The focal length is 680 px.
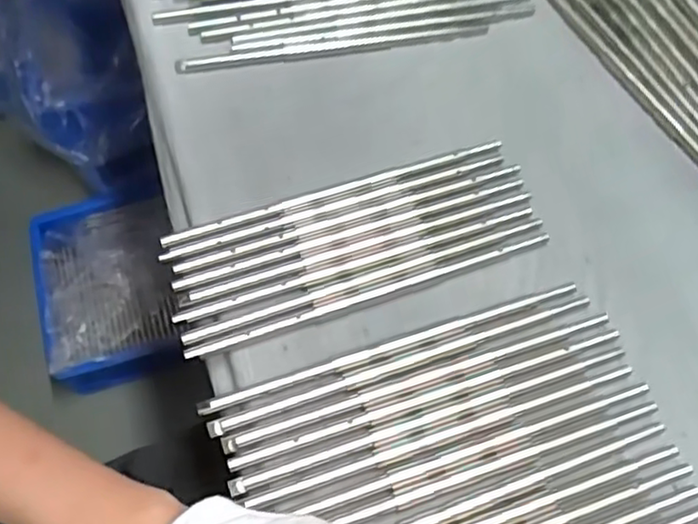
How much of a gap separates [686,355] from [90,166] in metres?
0.977

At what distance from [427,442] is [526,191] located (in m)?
0.164

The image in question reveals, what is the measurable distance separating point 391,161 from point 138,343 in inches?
28.35

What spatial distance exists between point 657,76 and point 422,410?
27.4cm

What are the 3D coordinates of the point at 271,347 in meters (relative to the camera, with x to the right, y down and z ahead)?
(-0.042, 0.046, 0.362)

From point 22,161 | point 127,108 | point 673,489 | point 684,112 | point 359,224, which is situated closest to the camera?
point 673,489

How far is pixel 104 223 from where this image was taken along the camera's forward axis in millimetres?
1114

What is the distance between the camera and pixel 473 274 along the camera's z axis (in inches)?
15.15

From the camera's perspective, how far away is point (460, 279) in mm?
383

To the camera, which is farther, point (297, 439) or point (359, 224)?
point (359, 224)

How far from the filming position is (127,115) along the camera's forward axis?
3.557 feet

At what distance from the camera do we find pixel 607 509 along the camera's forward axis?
1.073 feet

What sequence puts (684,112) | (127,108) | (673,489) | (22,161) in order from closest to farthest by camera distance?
(673,489) → (684,112) → (127,108) → (22,161)

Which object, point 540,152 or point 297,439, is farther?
point 540,152

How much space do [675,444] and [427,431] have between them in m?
0.123

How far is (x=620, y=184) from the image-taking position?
41.2cm

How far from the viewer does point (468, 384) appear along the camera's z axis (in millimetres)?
353

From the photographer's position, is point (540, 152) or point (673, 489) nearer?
point (673, 489)

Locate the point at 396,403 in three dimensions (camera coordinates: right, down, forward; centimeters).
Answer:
(2.4, 7.2, 34.7)

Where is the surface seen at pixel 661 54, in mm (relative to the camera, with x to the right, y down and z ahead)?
(207, -137, 459)

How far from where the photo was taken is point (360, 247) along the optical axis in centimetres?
38.9

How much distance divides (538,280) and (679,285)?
79mm

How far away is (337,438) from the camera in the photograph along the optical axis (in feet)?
1.112
